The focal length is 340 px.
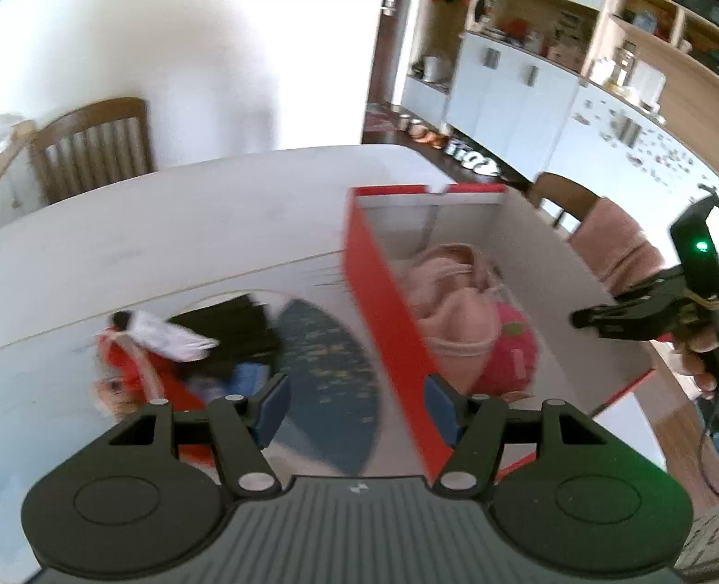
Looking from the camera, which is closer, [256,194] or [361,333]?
[361,333]

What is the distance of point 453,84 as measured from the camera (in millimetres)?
2245

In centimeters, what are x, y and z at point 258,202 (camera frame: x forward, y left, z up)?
(47.3, 14.6, 13.0)

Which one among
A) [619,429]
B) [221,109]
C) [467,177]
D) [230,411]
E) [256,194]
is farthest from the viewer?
[467,177]

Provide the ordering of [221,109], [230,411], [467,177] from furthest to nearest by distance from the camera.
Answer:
[467,177] > [221,109] > [230,411]

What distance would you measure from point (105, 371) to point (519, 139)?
7.755 ft

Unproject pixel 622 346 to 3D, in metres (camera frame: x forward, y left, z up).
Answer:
(0.250, -0.246, -0.050)

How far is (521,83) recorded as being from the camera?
5.647 feet

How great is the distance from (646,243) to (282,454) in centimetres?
75.6

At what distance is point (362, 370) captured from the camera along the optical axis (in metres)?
0.322

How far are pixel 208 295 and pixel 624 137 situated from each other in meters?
1.976

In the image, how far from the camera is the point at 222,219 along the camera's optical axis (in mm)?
440

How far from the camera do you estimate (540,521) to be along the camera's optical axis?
1.70 inches

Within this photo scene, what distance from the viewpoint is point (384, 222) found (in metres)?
0.363

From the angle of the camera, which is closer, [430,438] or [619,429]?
[430,438]

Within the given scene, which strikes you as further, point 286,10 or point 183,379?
point 286,10

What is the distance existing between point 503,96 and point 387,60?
51.90 inches

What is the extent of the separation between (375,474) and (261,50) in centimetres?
124.9

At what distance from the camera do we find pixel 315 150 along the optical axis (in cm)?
59.8

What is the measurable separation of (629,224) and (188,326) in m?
0.804

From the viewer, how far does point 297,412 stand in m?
0.285

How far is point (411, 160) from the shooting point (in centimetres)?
61.9

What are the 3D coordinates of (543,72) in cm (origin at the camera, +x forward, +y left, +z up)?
(154.5, -110.8, 132.9)
